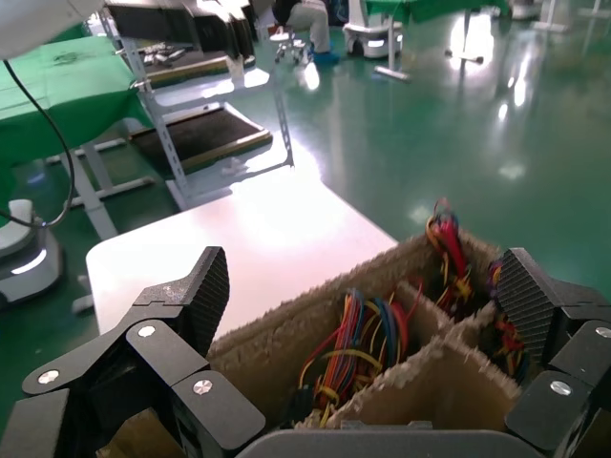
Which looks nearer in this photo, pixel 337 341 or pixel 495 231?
pixel 337 341

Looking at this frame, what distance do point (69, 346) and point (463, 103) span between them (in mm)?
2968

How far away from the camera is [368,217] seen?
2.184 metres

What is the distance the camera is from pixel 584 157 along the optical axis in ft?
7.639

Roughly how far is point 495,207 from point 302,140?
1483 millimetres

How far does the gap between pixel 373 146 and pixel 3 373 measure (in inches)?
89.18

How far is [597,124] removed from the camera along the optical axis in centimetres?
261.9

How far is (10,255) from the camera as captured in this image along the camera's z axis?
1.770m

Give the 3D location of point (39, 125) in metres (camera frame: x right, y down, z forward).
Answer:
(-0.780, -0.305, 1.282)

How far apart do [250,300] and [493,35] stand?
16.001ft

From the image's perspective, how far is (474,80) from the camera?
3.502 m

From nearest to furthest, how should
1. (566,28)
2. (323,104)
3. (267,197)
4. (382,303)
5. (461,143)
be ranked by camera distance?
(382,303), (267,197), (461,143), (323,104), (566,28)

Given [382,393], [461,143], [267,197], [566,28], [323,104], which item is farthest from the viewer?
[566,28]

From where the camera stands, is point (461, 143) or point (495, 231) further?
point (461, 143)

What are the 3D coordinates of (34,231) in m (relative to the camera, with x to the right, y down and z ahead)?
(-1.123, 0.010, 1.810)

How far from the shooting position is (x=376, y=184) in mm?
2422

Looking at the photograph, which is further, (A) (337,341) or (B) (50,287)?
(B) (50,287)

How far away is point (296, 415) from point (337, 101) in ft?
11.250

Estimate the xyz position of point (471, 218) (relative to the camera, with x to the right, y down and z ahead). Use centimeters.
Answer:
(83.7, -5.6, 204.6)

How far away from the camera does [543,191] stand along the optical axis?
213.2cm

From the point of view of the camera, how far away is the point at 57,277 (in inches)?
76.14

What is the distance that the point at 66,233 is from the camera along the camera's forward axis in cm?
233.0

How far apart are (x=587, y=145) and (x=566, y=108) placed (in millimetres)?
572
